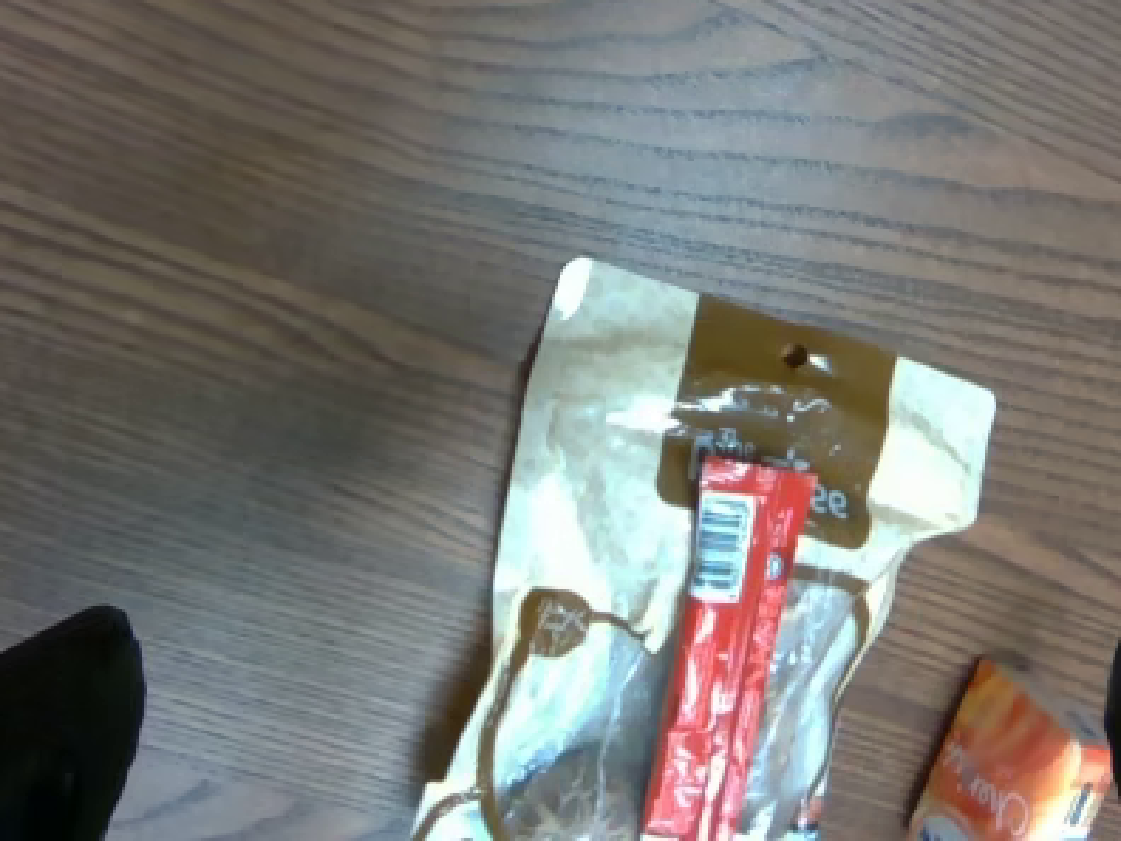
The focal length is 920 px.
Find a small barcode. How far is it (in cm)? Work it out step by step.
Location: (723, 530)
Endpoints: (716, 602), (728, 493)
Span in the image = sqrt((728 - 716)^2 + (602 - 493)^2) = 110 px
True span: about 3.3 cm
Depth = focal length * true span / span in the image = 920 * 3.3 / 110 = 27.6 cm
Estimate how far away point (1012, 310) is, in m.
0.308
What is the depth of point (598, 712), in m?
0.284
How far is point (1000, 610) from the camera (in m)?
0.328
